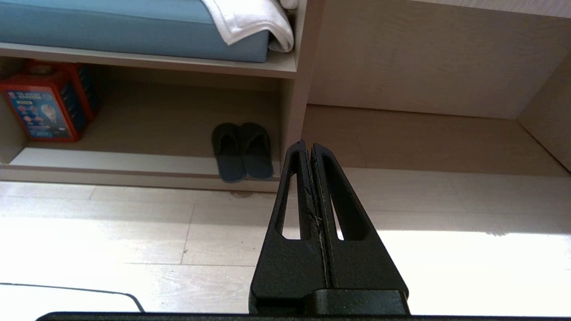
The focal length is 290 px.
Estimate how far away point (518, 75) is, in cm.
125.0
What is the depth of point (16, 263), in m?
0.699
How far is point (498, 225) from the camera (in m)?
0.957
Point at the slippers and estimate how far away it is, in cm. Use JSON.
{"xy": [245, 152], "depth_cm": 91.2}
